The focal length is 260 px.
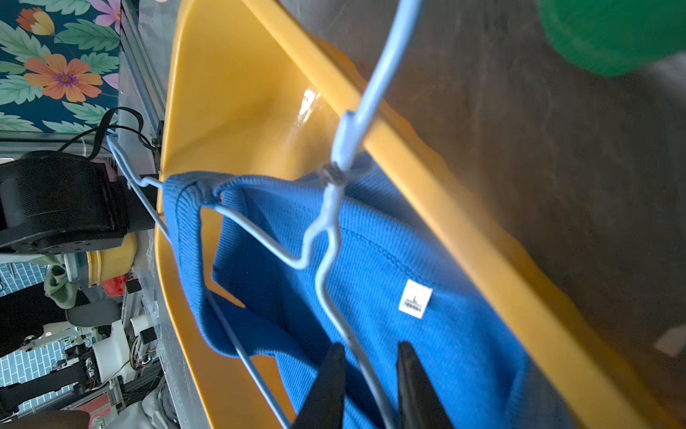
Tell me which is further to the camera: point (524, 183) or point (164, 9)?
point (164, 9)

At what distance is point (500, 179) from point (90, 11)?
637 millimetres

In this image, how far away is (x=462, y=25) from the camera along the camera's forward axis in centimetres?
10.5

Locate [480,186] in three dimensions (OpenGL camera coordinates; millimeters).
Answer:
(62, 12, -111)

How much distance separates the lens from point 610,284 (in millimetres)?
86

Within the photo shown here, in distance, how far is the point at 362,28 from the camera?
0.14 meters

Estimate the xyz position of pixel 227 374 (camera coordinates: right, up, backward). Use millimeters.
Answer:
(-95, -124, -225)

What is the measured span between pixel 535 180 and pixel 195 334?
0.26 meters

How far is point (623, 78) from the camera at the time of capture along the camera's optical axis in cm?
7.5

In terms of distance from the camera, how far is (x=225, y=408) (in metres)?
0.21

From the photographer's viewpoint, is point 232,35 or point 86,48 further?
point 86,48

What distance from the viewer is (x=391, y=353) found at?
137 millimetres

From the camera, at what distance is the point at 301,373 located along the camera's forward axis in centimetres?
15.1

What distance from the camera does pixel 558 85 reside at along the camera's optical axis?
8.7 centimetres

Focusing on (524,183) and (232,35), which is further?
(232,35)

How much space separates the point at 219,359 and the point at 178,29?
0.726ft

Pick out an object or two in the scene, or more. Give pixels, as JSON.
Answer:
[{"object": "hanger wire", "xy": [330, 225]}]
